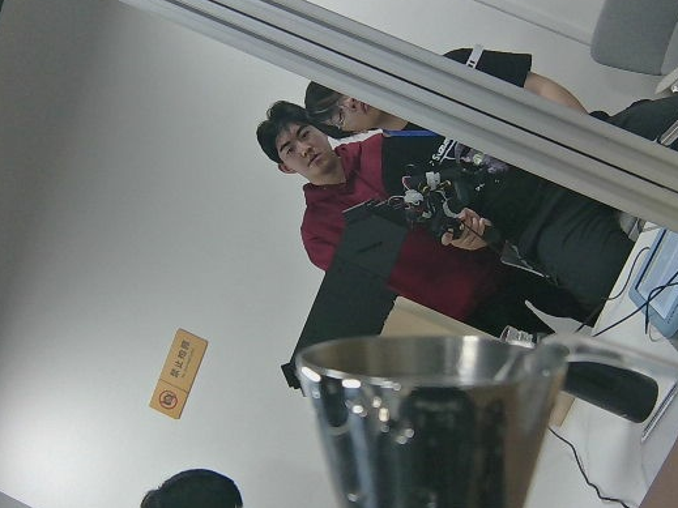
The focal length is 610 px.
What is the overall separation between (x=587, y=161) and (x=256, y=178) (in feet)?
7.06

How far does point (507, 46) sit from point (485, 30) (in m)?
0.10

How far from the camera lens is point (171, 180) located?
263.9 centimetres

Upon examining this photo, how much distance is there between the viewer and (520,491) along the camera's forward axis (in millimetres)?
216

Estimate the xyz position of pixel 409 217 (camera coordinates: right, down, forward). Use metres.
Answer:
(0.142, -0.074, 1.214)

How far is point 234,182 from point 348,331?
1.51 m

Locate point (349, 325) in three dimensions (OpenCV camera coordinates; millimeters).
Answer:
(21, 144, 1221)

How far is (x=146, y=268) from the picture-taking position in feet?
8.86

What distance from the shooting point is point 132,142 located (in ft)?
8.70

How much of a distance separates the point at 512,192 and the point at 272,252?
4.260ft

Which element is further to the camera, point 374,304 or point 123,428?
point 123,428

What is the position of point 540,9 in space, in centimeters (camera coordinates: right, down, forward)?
(76.4, -92.9, 225.9)

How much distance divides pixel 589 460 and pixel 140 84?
2.32 meters

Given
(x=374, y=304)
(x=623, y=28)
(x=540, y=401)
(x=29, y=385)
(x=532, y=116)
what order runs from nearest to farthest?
(x=540, y=401)
(x=532, y=116)
(x=374, y=304)
(x=623, y=28)
(x=29, y=385)

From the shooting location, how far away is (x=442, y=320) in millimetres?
1215

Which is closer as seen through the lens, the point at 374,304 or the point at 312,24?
the point at 312,24

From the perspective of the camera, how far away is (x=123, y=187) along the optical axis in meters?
2.68

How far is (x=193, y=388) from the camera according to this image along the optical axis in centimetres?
272.1

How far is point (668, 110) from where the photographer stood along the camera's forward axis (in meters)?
1.26

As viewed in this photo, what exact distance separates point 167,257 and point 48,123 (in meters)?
0.79

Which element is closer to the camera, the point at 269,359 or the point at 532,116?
the point at 532,116

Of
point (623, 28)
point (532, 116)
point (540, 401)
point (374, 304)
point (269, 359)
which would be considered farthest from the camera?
point (269, 359)

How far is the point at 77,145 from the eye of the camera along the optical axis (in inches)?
106.36
